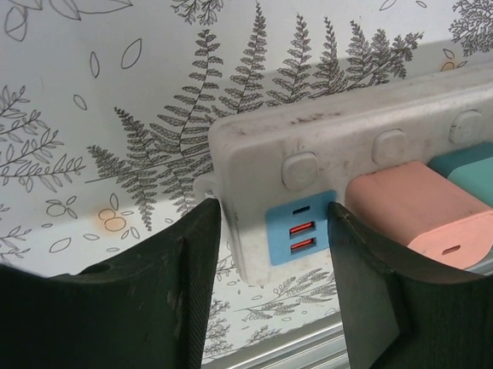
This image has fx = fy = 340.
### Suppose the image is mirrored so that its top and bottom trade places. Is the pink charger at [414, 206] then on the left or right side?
right

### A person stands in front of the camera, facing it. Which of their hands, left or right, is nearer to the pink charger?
left

